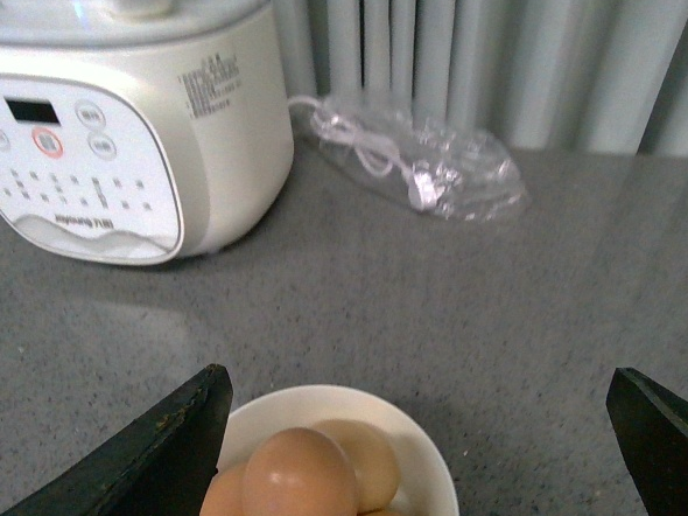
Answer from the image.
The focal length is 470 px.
[request] How much further along its pointing direction must the tool tip go to reach the level of the white bowl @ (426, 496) in m?
[reply] The white bowl: 0.049 metres.
[request] Determine the displacement, expressed in the gripper frame, that brings the fingertips to the brown egg @ (299, 476). In m, please.
[reply] It needs 0.033 metres left, 0.065 metres down and 0.024 metres forward.
[request] Is the white rice cooker right of the gripper or left of it?
[reply] The white rice cooker? left.
[request] how far do I still have to push forward to be even with the white rice cooker
In m, please.
[reply] 0.204 metres ahead.
[request] In this camera frame, is the white bowl above or below where the gripper is pointing, i.e. should it move up or down?
[reply] Go down to aim at the white bowl.
